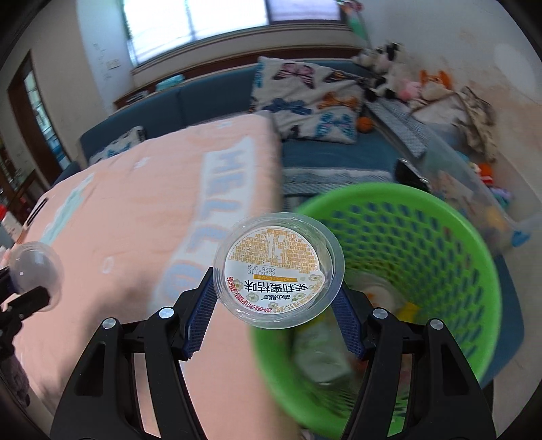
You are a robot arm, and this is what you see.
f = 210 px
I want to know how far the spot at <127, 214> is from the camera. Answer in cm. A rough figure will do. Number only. 28
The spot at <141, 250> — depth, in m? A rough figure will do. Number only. 0.23
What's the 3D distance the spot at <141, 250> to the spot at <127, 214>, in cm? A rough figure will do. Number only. 10
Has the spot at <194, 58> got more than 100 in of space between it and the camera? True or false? False.
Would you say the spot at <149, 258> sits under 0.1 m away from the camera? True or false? False.
